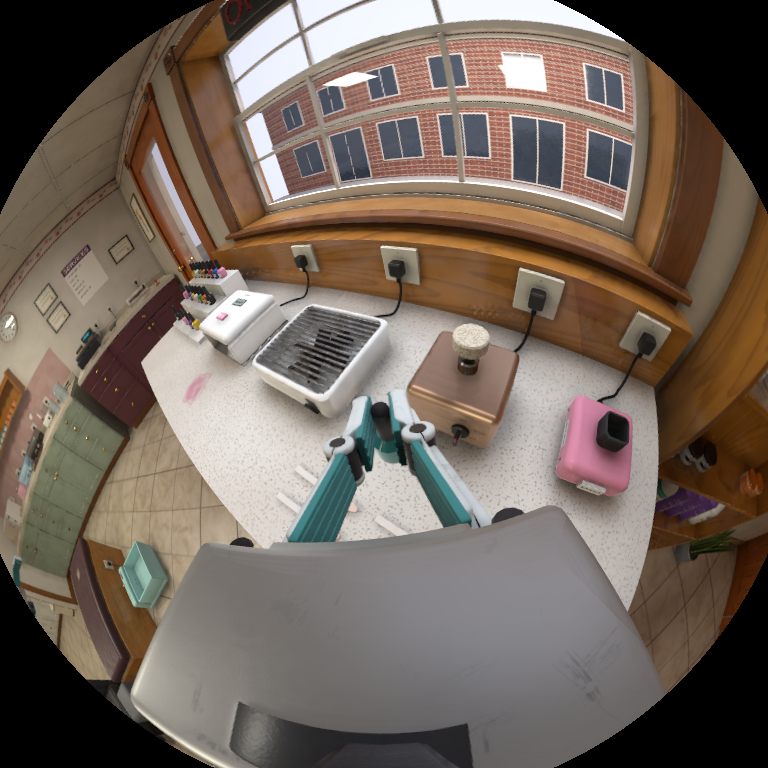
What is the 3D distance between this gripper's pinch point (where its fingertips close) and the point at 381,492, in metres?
0.20

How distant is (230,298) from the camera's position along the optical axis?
599 millimetres

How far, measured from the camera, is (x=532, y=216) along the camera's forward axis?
387 millimetres

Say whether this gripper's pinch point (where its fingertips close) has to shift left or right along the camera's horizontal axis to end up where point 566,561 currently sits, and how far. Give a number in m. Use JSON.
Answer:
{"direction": "right", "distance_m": 0.035}

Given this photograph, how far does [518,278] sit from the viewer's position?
368mm

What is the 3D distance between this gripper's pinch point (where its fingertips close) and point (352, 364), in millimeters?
243

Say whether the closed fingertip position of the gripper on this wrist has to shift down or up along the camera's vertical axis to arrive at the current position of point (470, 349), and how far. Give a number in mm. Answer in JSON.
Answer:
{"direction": "up", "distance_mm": 61}

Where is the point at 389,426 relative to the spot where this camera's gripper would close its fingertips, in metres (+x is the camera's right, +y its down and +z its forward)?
(0.005, 0.006, 0.003)

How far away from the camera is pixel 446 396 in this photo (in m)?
0.30

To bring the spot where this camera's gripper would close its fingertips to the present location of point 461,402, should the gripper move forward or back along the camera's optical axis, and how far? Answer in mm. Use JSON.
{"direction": "forward", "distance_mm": 122}

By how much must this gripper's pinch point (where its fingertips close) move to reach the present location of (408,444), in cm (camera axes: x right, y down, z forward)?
(1.3, 0.6, -5.1)

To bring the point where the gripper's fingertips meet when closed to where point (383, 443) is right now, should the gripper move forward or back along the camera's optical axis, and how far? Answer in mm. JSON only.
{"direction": "forward", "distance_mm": 19}

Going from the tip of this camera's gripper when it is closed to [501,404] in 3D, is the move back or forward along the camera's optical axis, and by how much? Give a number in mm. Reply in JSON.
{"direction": "forward", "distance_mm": 111}

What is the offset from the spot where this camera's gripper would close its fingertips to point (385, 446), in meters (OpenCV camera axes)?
(0.002, 0.024, 0.019)

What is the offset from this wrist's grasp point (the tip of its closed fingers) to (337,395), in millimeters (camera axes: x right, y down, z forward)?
(-71, -6, 218)

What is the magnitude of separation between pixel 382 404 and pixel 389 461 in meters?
0.07

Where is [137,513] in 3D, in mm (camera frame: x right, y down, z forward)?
(-2104, 1105, 1209)

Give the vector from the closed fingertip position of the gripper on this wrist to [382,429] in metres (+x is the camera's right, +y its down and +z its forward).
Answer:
(0.000, 0.008, 0.003)
